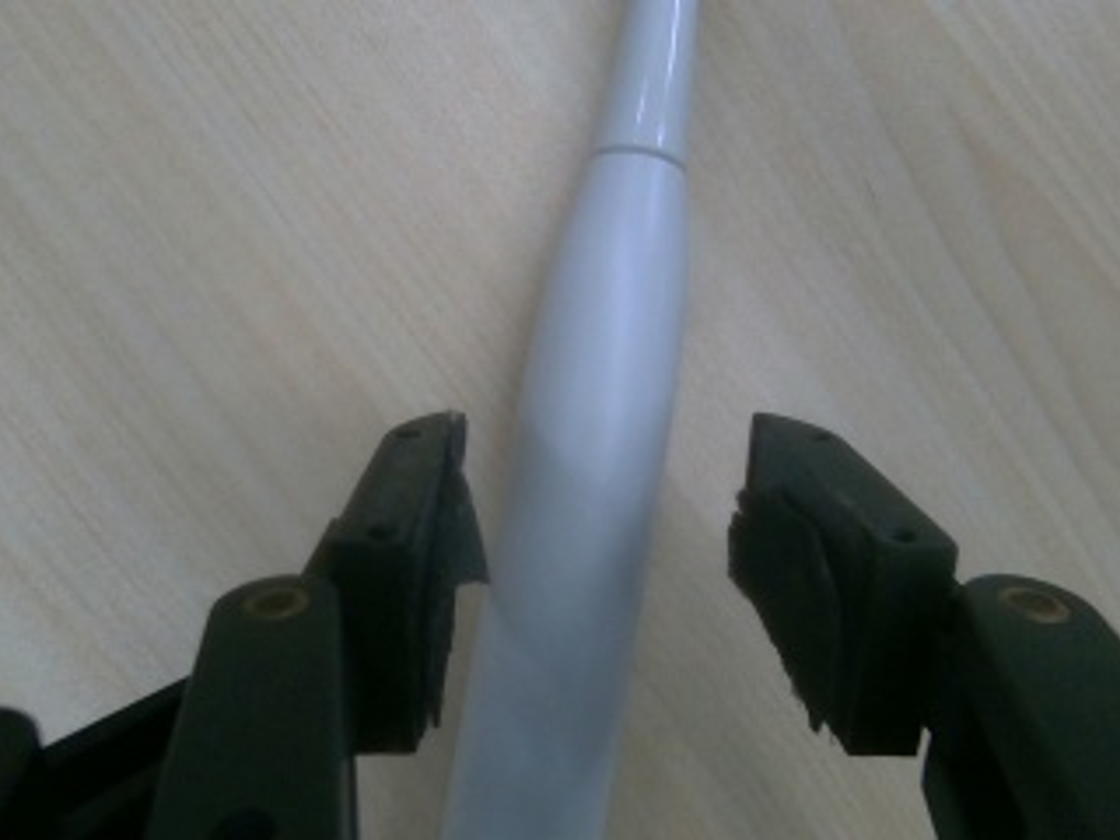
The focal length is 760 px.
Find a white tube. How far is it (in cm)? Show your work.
Location: (554, 649)
Endpoints: (522, 412), (667, 435)
Size in the image = √((667 - 522)² + (435 - 412)²) = 147 px
Real size ≈ 2.4 cm
Distance from the camera = focal length · real size / size in the image = 760 · 2.4 / 147 = 12.4 cm
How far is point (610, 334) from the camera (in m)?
0.120
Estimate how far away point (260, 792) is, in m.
0.048
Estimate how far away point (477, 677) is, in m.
0.120
